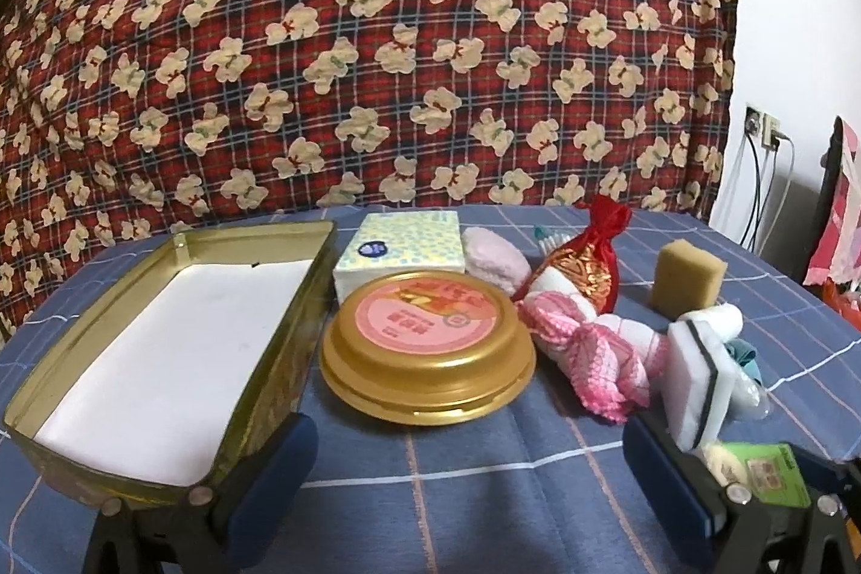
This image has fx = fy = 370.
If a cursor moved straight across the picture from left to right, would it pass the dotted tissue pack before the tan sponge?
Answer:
yes
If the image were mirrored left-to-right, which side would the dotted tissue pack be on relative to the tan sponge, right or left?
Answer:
right
